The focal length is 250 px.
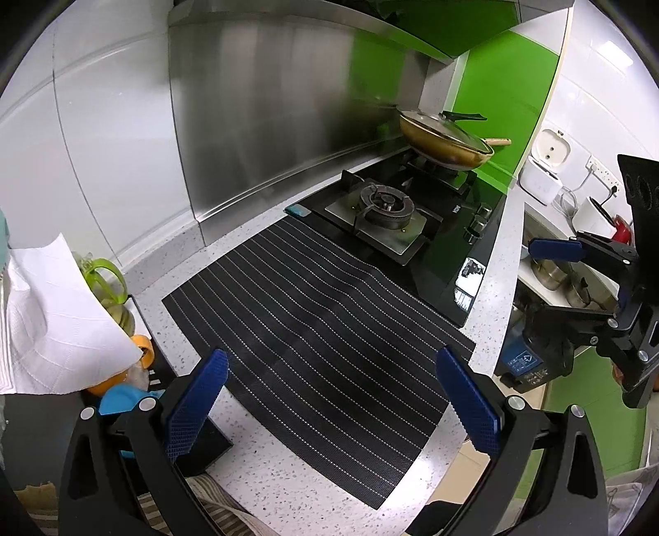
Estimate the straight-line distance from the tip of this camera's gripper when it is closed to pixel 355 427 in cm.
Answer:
21.1

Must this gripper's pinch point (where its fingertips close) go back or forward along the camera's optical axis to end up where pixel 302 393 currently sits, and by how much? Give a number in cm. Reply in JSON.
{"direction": "forward", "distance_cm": 16.7}

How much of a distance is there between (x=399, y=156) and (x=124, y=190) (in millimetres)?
805

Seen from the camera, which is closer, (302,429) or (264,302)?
(302,429)

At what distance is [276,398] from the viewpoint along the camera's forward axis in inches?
11.35

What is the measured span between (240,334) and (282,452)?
17.1cm

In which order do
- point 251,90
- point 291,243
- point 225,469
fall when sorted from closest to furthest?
point 225,469, point 251,90, point 291,243

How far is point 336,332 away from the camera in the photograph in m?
0.36

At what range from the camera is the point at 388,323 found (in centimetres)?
37.7

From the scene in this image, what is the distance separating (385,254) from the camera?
0.46 m

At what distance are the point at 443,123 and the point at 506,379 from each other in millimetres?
1301

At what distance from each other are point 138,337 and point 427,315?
1.383ft

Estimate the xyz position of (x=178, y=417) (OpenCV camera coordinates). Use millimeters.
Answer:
(-50, 45, 63)

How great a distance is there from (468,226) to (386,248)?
0.28 metres

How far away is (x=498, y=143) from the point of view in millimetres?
701

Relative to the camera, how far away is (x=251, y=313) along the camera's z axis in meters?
0.36

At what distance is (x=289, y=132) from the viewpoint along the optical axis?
0.44 metres

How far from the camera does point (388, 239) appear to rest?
18.96 inches

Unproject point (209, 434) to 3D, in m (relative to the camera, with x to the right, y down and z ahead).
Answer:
(-0.151, 0.190, 0.241)

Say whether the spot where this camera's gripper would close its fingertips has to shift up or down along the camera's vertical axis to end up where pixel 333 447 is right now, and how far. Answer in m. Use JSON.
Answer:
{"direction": "down", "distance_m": 0.167}

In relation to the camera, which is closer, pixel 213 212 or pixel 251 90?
pixel 251 90

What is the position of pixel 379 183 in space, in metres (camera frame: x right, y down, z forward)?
(0.123, -0.249, 0.620)

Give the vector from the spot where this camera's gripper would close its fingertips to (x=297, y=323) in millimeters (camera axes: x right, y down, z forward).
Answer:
(-49, 28, 230)

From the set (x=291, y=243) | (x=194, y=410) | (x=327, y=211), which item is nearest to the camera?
(x=194, y=410)

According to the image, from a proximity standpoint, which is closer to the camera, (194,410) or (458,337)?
(194,410)

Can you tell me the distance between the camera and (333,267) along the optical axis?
1.425 feet

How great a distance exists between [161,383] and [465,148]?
80.8 cm
